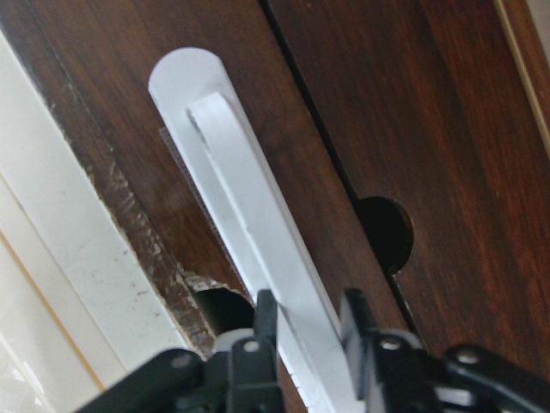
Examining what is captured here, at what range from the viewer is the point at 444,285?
192mm

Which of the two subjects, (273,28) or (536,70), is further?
(536,70)

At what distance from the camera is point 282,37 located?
165 mm

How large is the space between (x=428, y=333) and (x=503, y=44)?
0.140 meters

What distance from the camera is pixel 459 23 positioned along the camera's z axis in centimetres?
18.0

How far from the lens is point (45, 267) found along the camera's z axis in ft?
0.529

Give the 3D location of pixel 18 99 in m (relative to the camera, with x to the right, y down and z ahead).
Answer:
(-0.099, -0.040, 0.151)

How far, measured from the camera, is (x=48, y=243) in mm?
160

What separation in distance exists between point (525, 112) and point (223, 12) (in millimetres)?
146

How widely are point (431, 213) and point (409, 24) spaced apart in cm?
8.5

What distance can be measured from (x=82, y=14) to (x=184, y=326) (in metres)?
0.129

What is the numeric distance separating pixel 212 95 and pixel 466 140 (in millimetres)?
119

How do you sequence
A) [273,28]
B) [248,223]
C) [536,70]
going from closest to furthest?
[248,223] → [273,28] → [536,70]

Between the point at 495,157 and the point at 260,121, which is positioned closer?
the point at 260,121

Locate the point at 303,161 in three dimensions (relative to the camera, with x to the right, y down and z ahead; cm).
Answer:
(0.9, -1.9, 17.3)

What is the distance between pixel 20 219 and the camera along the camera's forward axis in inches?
6.19

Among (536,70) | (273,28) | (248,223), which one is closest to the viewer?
(248,223)

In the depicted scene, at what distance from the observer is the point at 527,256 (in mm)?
200

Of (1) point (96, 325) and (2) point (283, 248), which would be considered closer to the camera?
(2) point (283, 248)

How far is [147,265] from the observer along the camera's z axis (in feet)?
0.538

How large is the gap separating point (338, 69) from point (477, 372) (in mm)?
125

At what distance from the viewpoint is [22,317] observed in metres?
0.162

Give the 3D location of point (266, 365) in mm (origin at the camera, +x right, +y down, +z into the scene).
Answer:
(-4, 38, 96)
